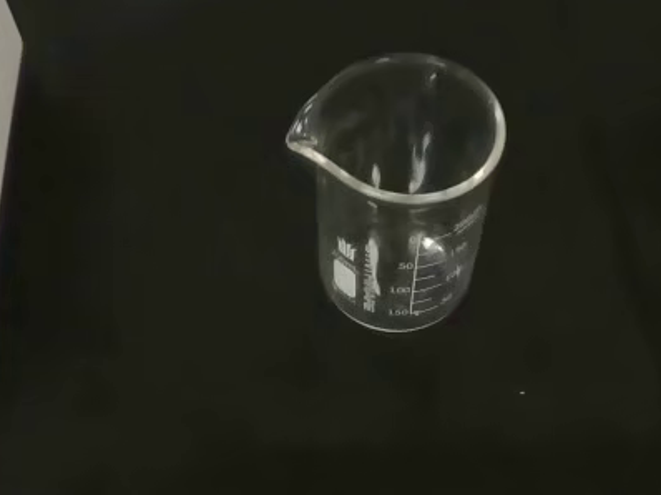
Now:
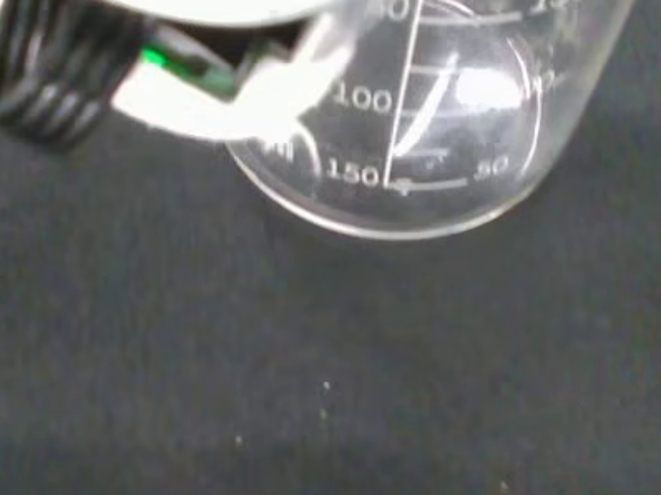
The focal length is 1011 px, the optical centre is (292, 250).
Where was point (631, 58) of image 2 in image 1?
[493, 252]
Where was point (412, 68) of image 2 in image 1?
[403, 289]
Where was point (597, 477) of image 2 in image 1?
[489, 426]
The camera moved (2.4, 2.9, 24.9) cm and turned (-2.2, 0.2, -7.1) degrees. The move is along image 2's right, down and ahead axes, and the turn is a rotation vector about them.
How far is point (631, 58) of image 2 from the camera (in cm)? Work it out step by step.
Same point in image 1: (493, 252)
Lens distortion: small
Without the rotation = (493, 252) rotated by (2.2, -0.2, 7.1) degrees = (490, 238)
Parallax in y = 238 - 58 = 180 px
Pixels from centre = 238 - 250 = -12 px
Depth = (focal length × move down - pixels from centre × move ahead) / parallax = (1011 × 2.9 - (-12) × 24.9) / 180 = (2931.9 - (-298.8)) / 180 = 3230.7 / 180 = 17.9 cm
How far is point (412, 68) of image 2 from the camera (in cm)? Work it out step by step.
Same point in image 1: (403, 289)
Lens distortion: small
Without the rotation = (403, 289) rotated by (2.2, -0.2, 7.1) degrees = (396, 263)
Parallax in y = 263 - 68 = 195 px
Pixels from centre = 263 - 250 = 13 px
Depth = (focal length × move down - pixels from centre × move ahead) / parallax = (1011 × 2.9 - 13 × 24.9) / 195 = (2931.9 - 323.7) / 195 = 2608.2 / 195 = 13.4 cm
